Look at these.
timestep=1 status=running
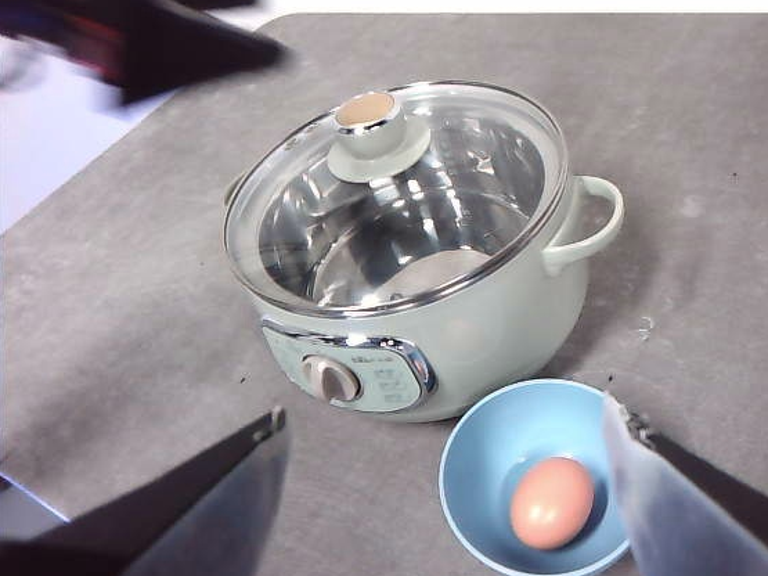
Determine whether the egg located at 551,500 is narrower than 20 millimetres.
no

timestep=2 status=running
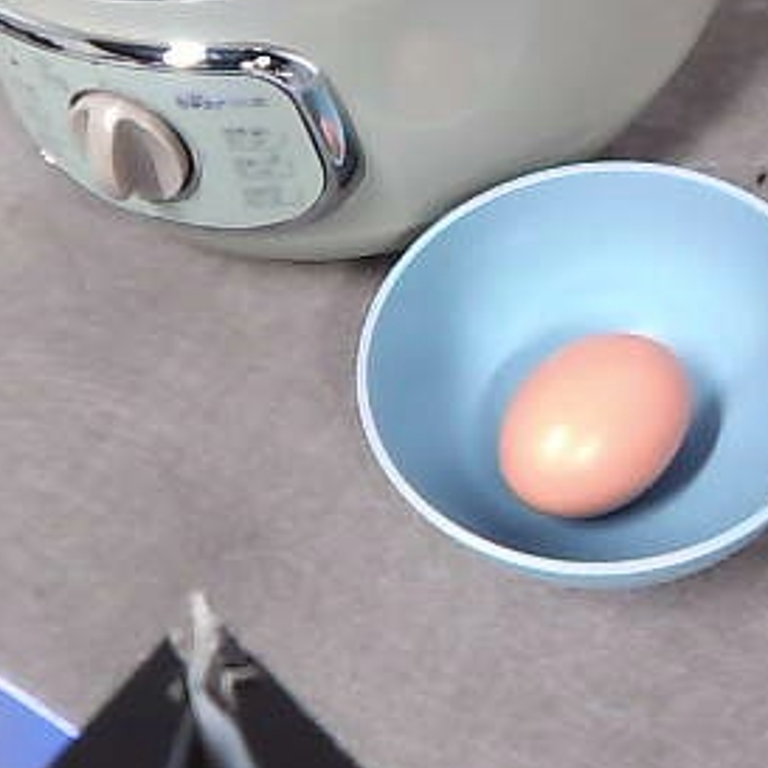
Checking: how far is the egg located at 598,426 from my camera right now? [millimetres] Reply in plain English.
332 millimetres from the camera.

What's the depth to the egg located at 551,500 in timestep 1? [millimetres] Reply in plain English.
Estimated at 354 millimetres.

